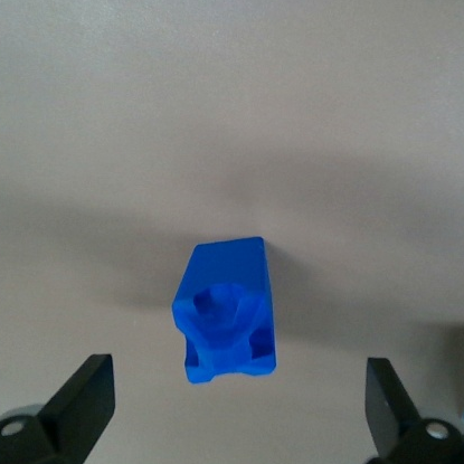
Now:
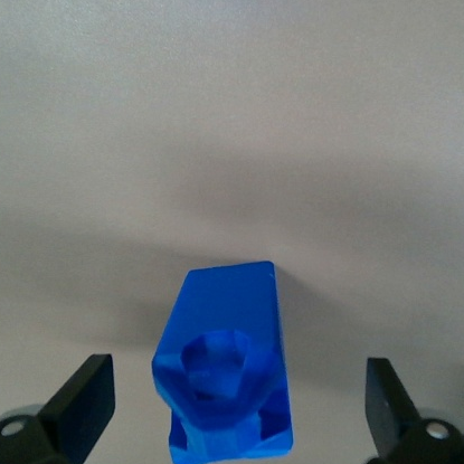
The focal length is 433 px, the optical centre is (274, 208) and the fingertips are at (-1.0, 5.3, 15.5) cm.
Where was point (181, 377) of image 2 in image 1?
[193, 315]
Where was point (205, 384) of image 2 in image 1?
[210, 322]
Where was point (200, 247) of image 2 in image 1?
[203, 225]
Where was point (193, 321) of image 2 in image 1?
[201, 279]
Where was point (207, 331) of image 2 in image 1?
[212, 284]
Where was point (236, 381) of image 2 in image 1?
[233, 318]
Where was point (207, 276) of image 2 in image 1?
[211, 248]
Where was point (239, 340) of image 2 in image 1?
[235, 290]
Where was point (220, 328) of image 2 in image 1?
[222, 282]
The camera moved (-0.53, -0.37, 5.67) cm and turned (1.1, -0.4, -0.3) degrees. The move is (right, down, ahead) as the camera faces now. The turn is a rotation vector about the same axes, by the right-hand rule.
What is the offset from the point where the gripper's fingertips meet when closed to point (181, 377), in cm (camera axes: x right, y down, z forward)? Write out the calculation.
Same point in image 1: (193, 315)
Lens distortion: small
Corrected for the turn = (193, 315) rotated by (-1.1, 0.4, 0.3) degrees = (195, 323)
Parallax in y = 323 - 377 = -54 px
Pixels from centre = 323 - 208 = 115 px
Depth = (focal length × move down - pixels from centre × move ahead) / parallax = (433 × (-0.37) - 115 × 5.67) / (-54) = (-160.21 - 652.05) / (-54) = -812.26 / (-54) = 15.0 cm
Right of the camera = (x - centre x) × depth / focal length = (181 - 274) × 15.0 / 433 = -3.2 cm
Down from the camera = (y - centre y) × depth / focal length = (377 - 208) × 15.0 / 433 = 5.9 cm
From the fingertips = (right, down, depth) - fingertips = (-3.2, 5.9, 15.0) - (-1.0, 5.3, 15.5) = (-2.2, 0.6, -0.5) cm
Between the fingers? maybe
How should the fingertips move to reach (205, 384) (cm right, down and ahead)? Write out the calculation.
Same point in image 1: (210, 322)
Lens distortion: small
Corrected for the turn = (210, 322) rotated by (-1.1, 0.4, 0.3) degrees = (212, 330)
Parallax in y = 330 - 384 = -54 px
Pixels from centre = 330 - 208 = 122 px
Depth = (focal length × move down - pixels from centre × move ahead) / parallax = (433 × (-0.37) - 122 × 5.67) / (-54) = (-160.21 - 691.74) / (-54) = -851.95 / (-54) = 15.8 cm
Right of the camera = (x - centre x) × depth / focal length = (205 - 274) × 15.8 / 433 = -2.5 cm
Down from the camera = (y - centre y) × depth / focal length = (384 - 208) × 15.8 / 433 = 6.4 cm
From the fingertips = (right, down, depth) - fingertips = (-2.5, 6.4, 15.8) - (-1.0, 5.3, 15.5) = (-1.5, 1.1, 0.3) cm
Between the fingers? maybe
